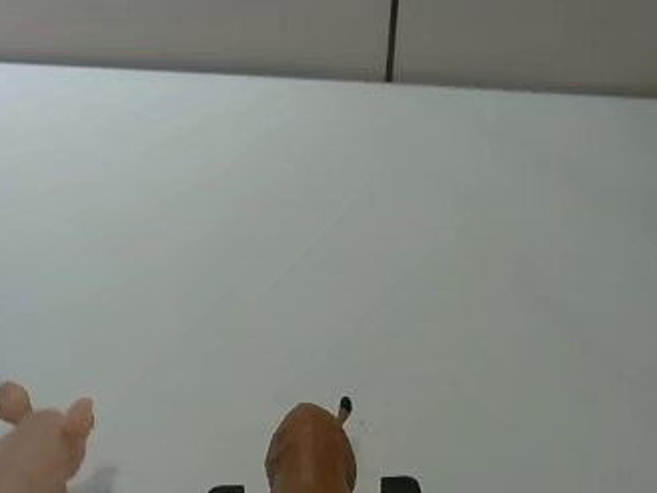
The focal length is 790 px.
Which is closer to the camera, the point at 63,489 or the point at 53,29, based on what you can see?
the point at 63,489

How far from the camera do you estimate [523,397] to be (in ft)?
0.938

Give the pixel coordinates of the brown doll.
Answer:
(305,451)

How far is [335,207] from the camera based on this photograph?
0.390 meters

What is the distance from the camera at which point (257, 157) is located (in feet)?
1.399

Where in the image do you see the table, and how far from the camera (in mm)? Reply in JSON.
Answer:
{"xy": [617, 267], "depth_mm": 355}

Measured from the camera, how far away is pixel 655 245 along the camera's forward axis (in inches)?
14.54

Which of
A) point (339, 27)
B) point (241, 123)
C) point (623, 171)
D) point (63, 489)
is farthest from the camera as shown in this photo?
point (339, 27)

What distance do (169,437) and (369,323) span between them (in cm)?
9.6

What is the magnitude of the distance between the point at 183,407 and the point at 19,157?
212 millimetres

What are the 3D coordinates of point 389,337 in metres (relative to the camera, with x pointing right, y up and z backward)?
(0.024, -0.036, -0.311)

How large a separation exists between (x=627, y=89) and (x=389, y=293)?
273 millimetres

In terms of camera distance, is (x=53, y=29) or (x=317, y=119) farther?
(x=53, y=29)

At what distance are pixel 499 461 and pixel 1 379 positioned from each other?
0.591 feet

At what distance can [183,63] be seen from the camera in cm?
52.6

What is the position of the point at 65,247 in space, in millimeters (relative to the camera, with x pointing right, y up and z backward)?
(-119, -1, -353)

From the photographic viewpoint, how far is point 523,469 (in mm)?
257

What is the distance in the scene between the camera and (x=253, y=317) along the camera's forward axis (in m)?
0.318

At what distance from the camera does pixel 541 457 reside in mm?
263
